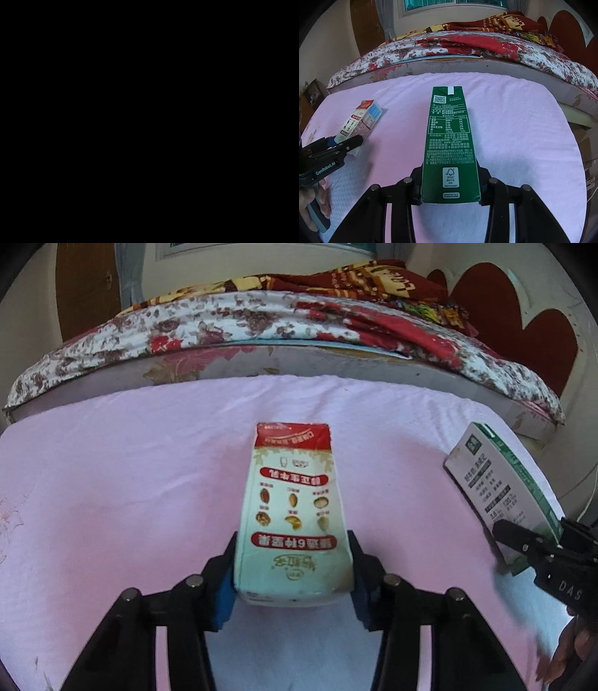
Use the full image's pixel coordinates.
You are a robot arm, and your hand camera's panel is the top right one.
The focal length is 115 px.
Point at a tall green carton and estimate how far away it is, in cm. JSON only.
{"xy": [449, 141], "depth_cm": 8.7}
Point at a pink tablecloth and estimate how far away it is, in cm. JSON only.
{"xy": [523, 131], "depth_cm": 14.7}
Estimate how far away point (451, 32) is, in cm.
56.1
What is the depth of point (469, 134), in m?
0.091
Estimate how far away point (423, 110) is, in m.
0.194
